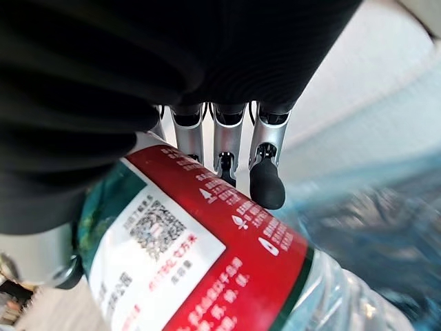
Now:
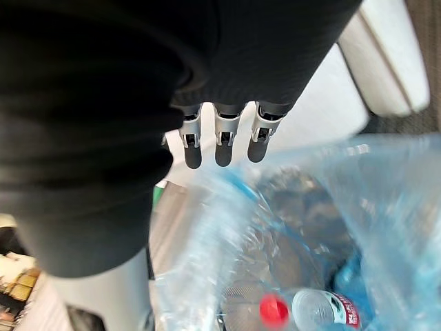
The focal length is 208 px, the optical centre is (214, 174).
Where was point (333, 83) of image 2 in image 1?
[419, 110]
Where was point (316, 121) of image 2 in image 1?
[385, 156]
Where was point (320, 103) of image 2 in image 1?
[396, 135]
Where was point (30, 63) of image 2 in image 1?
on the gripper
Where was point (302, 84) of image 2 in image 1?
on the gripper
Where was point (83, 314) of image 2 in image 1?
moved
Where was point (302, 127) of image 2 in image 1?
[364, 162]
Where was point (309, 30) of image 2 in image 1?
on the gripper
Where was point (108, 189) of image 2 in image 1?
on the gripper
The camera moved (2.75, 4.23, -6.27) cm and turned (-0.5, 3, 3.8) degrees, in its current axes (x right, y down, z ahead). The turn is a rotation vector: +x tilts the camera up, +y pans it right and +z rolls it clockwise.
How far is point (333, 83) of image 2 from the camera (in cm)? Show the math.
Match in image 1: (419, 110)
Lens distortion: small
With the camera's turn undone = (419, 110) rotated by (0.5, -3, -3.8) degrees = (395, 99)
Shift in x = 395 − 333 = 62 px
Pixels from centre = 395 − 214 = 181 px
Depth = (focal length × move right − pixels from centre × move ahead) ÷ shift = (208 × 2.75 − 181 × (-6.27)) ÷ 62 = (572 − (-1134.87)) ÷ 62 = 1706.87 ÷ 62 = 27.5 cm
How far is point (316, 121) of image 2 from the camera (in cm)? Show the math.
Match in image 1: (385, 156)
Lens distortion: small
With the camera's turn undone = (385, 156) rotated by (0.5, -3, -3.8) degrees = (366, 144)
Shift in x = 366 − 316 = 50 px
Pixels from centre = 366 − 214 = 152 px
Depth = (focal length × move right − pixels from centre × move ahead) ÷ shift = (208 × 2.75 − 152 × (-6.27)) ÷ 50 = (572 − (-953.04)) ÷ 50 = 1525.04 ÷ 50 = 30.5 cm
